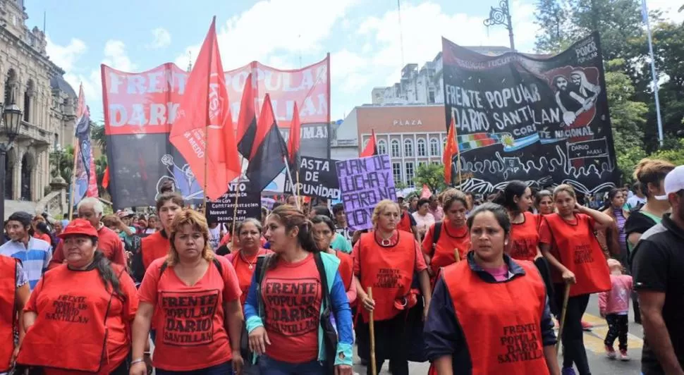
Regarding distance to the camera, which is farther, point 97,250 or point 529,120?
point 529,120

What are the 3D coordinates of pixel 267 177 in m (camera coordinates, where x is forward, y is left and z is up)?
(7.86, 1.14, 0.16)

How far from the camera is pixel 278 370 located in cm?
321

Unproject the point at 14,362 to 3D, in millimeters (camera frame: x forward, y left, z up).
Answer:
(3434, 2187, -1170)

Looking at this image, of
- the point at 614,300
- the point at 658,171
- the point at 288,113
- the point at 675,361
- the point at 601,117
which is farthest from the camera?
the point at 288,113

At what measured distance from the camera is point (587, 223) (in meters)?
4.77

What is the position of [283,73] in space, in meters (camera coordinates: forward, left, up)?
(12.99, 1.49, 2.88)

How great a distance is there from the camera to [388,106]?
72.5m

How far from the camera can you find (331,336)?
3.21m

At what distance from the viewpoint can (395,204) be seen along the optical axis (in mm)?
4758

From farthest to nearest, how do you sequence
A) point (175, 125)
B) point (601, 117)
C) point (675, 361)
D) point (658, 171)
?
point (601, 117) > point (175, 125) > point (658, 171) > point (675, 361)

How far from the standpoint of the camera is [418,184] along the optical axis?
5541cm

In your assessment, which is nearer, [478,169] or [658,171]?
[658,171]

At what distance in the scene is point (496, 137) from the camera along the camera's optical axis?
9914 mm

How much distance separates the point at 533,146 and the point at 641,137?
23.7 metres

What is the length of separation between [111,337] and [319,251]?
145 cm

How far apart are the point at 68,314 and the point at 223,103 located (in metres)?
4.49

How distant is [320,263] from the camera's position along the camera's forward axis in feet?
10.9

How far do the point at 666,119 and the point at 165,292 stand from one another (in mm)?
34519

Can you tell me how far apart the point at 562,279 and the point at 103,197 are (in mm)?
50498

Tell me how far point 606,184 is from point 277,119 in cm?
746

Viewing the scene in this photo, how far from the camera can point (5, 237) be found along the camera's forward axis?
6.96 metres

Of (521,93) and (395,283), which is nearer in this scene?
(395,283)
